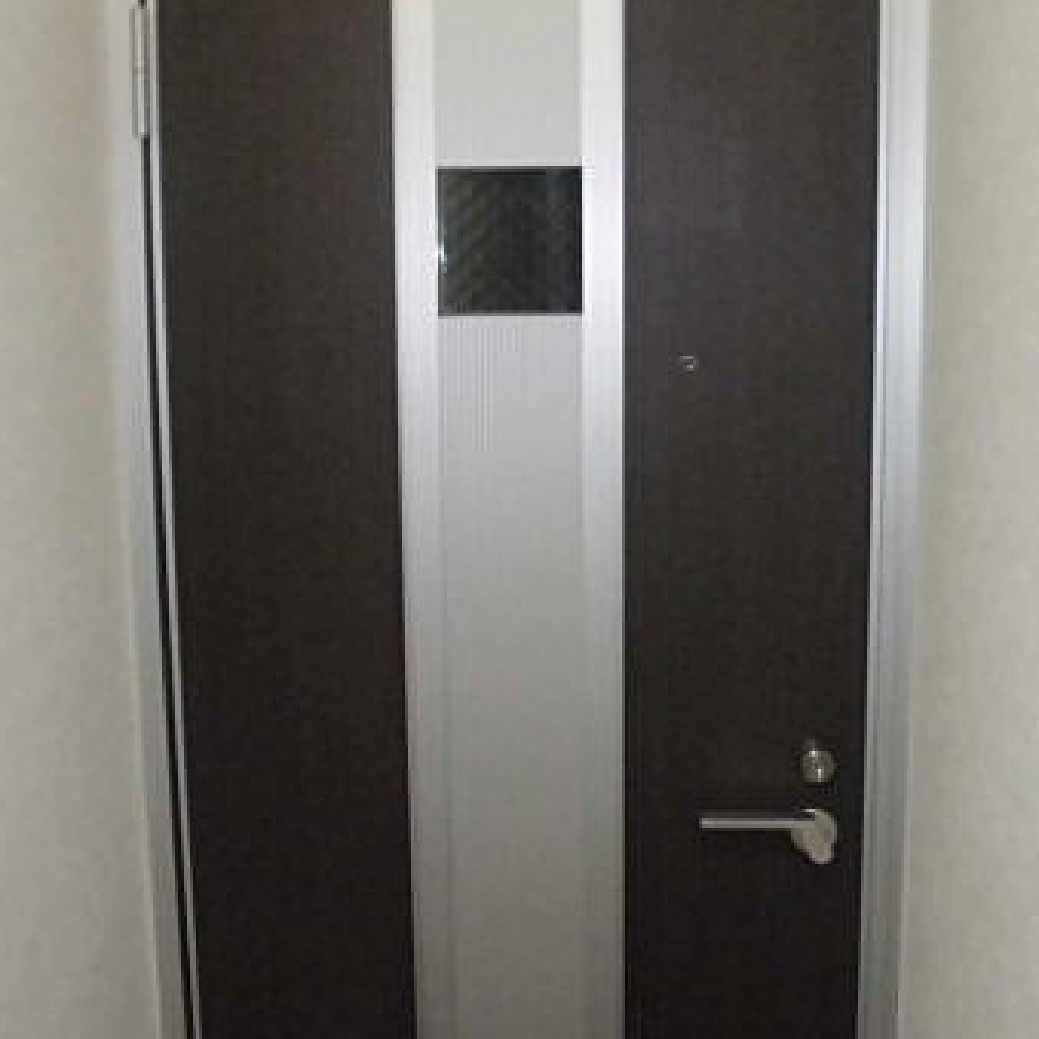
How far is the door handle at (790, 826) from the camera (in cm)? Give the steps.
Edges: (700, 813), (837, 854)
Real span ≈ 15.7 cm
Span in the image = √((837 - 700)² + (854 - 813)²) = 143 px
Focal length ≈ 1470 px
Distance from the camera = focal length × real span / span in the image = 1470 × 15.7 / 143 = 161.4 cm
